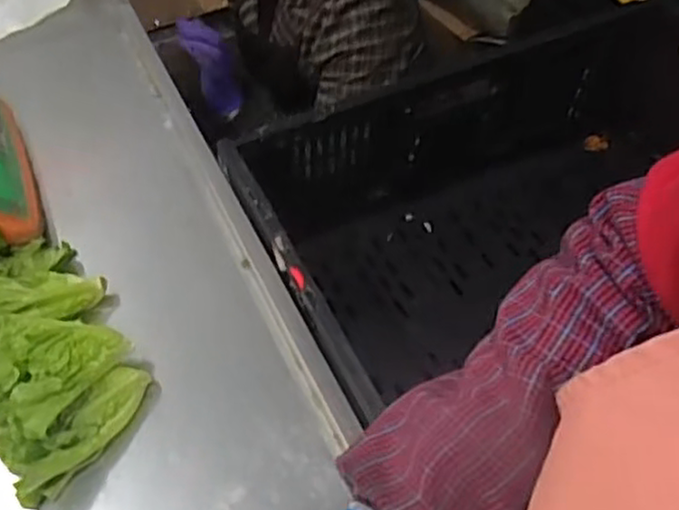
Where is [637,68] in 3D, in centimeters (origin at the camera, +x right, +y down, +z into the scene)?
(38.2, -24.2, 97.0)

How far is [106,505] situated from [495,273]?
0.576 meters

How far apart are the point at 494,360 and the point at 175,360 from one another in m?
0.342

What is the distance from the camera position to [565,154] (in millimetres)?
1043

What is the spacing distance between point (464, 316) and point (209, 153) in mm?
374

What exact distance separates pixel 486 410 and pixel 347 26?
28.86 inches

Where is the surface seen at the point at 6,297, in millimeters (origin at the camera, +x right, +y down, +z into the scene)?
(-298, 38, 610)

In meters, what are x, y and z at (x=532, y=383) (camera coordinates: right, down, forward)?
(0.097, 0.065, 0.376)

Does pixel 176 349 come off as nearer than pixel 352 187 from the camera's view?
Yes

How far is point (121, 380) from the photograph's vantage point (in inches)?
23.07

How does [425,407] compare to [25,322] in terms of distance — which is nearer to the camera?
[425,407]

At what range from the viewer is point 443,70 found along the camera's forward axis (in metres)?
0.847

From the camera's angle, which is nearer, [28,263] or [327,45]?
[28,263]

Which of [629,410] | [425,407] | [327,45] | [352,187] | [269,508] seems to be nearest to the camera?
[629,410]

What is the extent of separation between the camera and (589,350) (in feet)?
1.260

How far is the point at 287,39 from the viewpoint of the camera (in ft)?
3.504

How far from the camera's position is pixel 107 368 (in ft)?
1.910

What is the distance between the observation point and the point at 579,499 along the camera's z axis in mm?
271

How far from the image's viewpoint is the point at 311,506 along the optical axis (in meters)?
0.558

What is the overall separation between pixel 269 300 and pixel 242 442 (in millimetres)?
132

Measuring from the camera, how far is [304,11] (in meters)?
1.045

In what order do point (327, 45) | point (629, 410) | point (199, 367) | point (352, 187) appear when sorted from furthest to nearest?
point (327, 45) > point (352, 187) > point (199, 367) > point (629, 410)

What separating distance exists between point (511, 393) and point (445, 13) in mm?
1173
